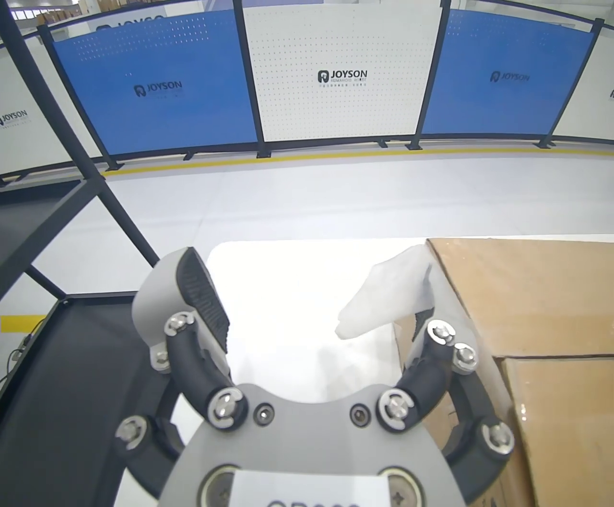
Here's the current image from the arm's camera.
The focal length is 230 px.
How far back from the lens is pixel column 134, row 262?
1.29 meters, roughly.
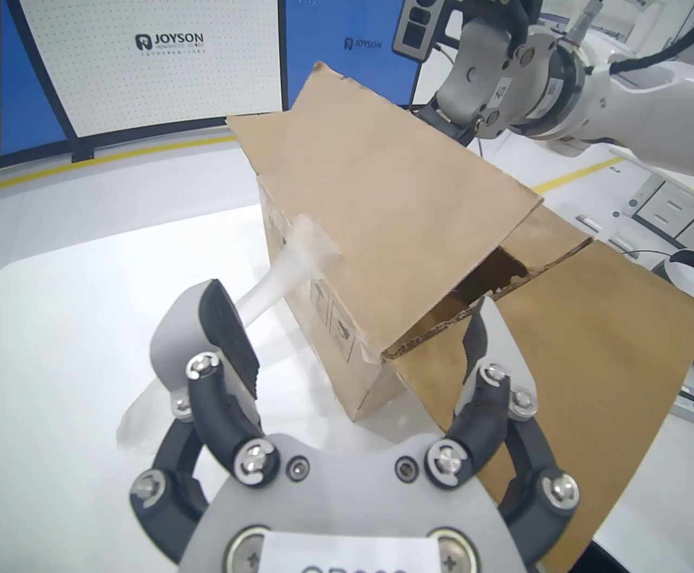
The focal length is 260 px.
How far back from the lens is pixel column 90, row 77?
1.39 meters, roughly.
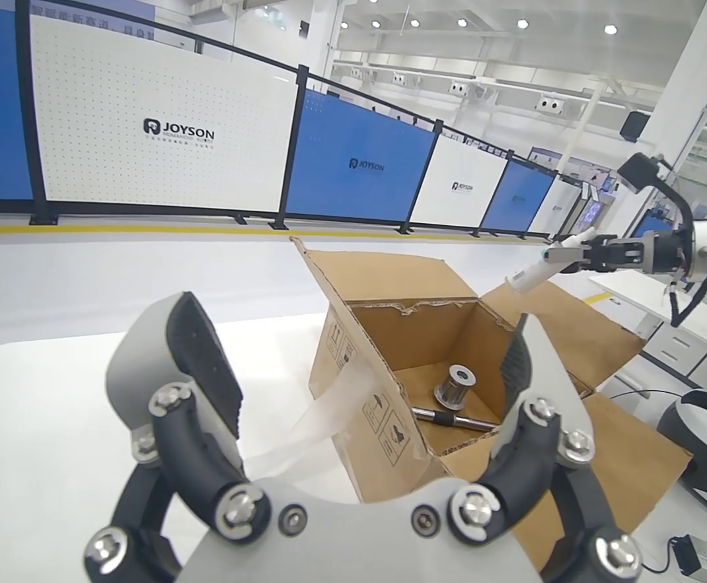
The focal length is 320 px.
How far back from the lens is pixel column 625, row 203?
6.08 meters, roughly.
